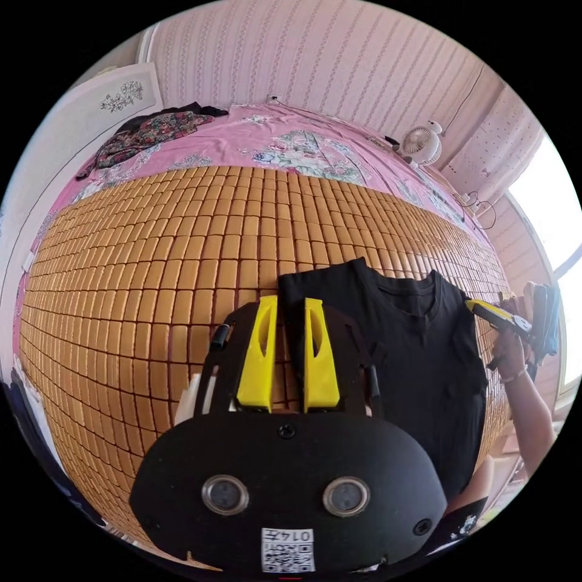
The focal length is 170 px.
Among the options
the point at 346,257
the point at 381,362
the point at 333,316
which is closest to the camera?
the point at 333,316

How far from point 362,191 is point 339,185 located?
57mm

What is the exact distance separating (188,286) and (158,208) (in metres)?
0.172

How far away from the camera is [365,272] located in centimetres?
22.1

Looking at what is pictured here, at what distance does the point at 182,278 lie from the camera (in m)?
0.173

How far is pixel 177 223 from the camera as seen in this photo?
0.200m

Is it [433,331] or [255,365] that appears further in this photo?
[433,331]

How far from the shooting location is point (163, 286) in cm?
16.4

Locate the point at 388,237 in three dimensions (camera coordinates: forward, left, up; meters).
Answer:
(0.277, -0.176, 0.108)

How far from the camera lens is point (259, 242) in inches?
8.45

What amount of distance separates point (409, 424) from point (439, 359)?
0.113 m

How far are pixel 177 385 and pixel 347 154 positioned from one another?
673 millimetres

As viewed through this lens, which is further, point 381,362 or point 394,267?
point 394,267

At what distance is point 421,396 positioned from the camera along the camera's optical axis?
17.2 cm

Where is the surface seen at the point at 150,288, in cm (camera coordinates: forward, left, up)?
(16.0, 17.0, 0.9)

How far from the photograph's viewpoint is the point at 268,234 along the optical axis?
0.727 feet

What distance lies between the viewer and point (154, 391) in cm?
12.2

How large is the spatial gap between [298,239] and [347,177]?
0.272m

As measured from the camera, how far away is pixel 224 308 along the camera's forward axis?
6.75 inches

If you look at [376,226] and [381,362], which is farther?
[376,226]

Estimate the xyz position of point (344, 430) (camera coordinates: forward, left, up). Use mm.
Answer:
(44, -17, -44)

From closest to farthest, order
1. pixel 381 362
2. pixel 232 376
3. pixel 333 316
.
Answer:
pixel 232 376 < pixel 333 316 < pixel 381 362

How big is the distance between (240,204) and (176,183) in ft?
0.509
